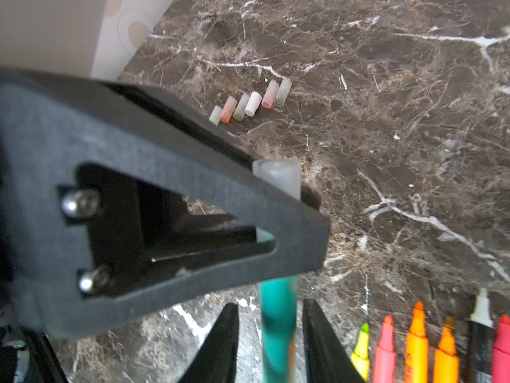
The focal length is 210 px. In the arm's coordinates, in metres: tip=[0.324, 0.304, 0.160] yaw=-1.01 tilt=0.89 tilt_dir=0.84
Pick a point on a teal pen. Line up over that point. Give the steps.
Teal pen: at (278, 331)
Going straight down, the gripper lands at: (271, 312)
Offset right in the picture ≈ 0.006 m
Offset up in the picture ≈ -0.005 m
Picture right, in the arm's axes = (cos(yaw), sin(yaw)) = (cos(-1.01), sin(-1.01)) = (0.532, -0.847)
Picture up, in the arm's axes = (-sin(yaw), cos(yaw)) = (0.847, 0.532)
Move = offset right * picture right + offset up * picture up = 0.006 * (0.532, -0.847) + (-0.005) * (0.847, 0.532) = (-0.001, -0.008) m
Goal = tip + move = (0.324, 0.304) + (-0.001, -0.008) = (0.323, 0.296) m
Distance to move = sqrt((-0.001)^2 + (-0.008)^2) = 0.008 m
Lined up before the move (within 0.02 m)? 0.008 < 0.02, so yes
